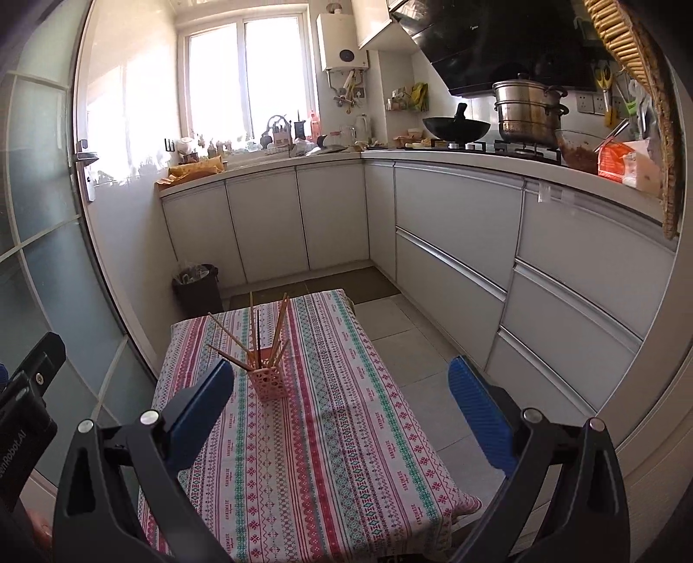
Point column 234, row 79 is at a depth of 1503mm.
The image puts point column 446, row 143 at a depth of 1109mm.
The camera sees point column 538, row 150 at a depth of 653mm.
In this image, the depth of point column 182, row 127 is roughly 1533mm.
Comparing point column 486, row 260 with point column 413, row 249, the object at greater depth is point column 413, row 249.
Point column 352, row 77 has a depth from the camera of 1552mm.
